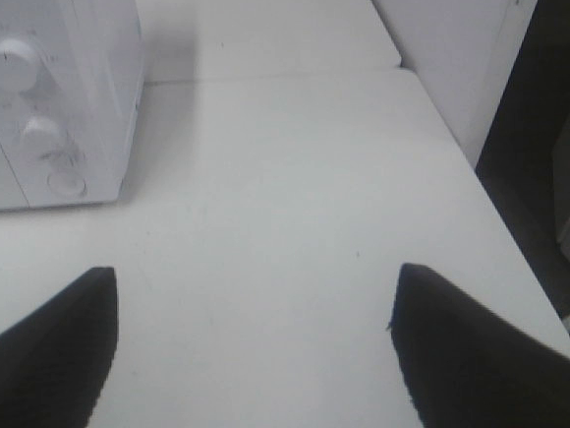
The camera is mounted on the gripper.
Splitting the photo down the middle, which half would be safe to throw away if the knob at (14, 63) is needed, left or right?
right
What sign is the microwave at (42, 51)'s horizontal offset from centre if leftward counts as positive, positive or negative?
positive
